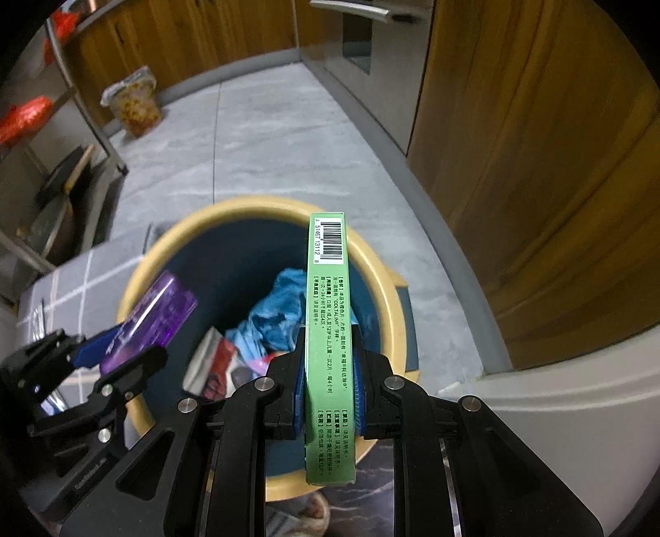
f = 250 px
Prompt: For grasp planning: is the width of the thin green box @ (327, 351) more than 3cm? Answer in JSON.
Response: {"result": false}

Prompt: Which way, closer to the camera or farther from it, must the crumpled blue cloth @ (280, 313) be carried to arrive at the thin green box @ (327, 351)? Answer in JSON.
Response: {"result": "closer"}

